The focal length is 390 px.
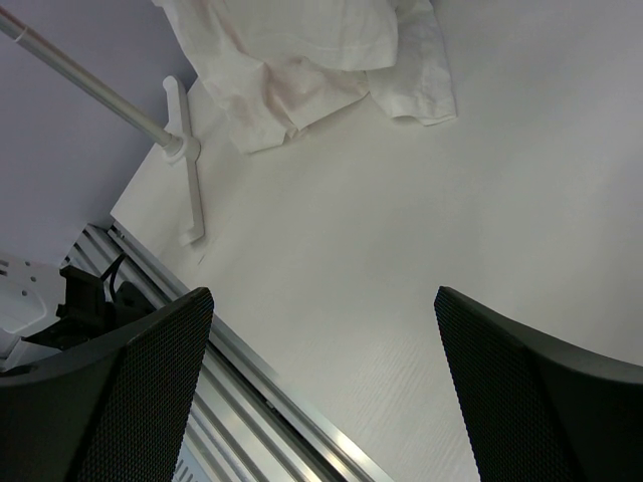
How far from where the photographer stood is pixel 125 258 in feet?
2.07

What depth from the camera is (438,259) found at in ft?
1.23

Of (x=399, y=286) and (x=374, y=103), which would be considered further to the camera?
(x=374, y=103)

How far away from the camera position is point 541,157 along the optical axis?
14.18 inches

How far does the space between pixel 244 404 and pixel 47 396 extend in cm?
39.1

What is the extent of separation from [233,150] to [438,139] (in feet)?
1.02

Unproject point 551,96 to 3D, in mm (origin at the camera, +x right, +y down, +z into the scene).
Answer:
(217, -143, 375)

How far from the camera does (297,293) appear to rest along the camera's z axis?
0.44 m

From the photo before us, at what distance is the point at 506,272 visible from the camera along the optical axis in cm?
34.0

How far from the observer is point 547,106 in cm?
37.4

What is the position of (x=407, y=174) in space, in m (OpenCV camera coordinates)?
(0.088, -0.077, 0.425)

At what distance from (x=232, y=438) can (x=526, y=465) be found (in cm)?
39.4

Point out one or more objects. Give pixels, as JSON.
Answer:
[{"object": "rumpled white cloth", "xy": [301, 60]}]

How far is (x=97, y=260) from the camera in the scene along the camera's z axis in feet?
2.19

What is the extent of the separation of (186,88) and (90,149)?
0.671 feet

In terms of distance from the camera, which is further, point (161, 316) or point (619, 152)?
point (619, 152)

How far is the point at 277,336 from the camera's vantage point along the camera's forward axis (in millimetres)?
434

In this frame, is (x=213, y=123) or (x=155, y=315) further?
(x=213, y=123)
